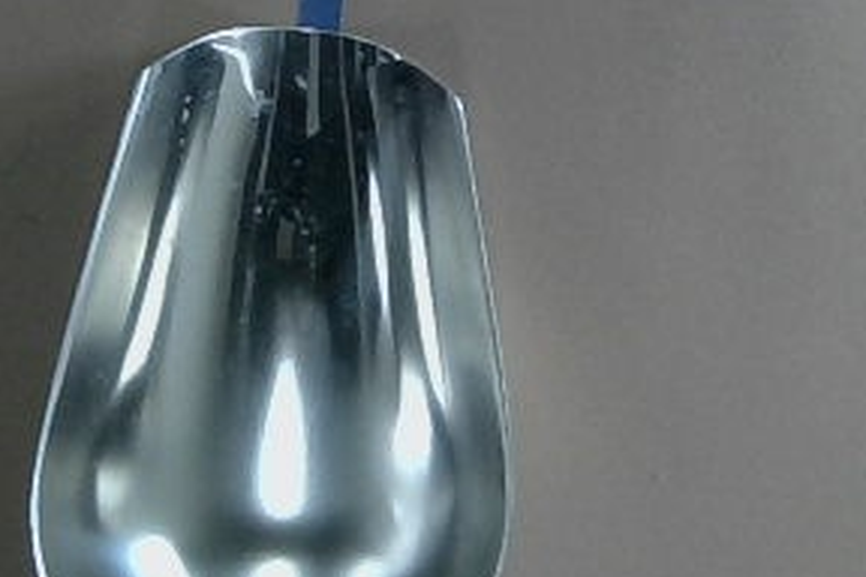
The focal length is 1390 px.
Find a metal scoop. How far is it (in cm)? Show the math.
Position in the image: (269, 497)
Opposite edges: (43, 431), (503, 431)
Size in the image = 503 − 43 = 460 px
Real size ≈ 9.8 cm
Distance from the camera = focal length × real size ÷ size in the image = 1390 × 9.8 ÷ 460 = 29.6 cm
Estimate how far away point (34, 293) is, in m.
0.318
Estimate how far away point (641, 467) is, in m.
0.326
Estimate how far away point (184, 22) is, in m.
0.318
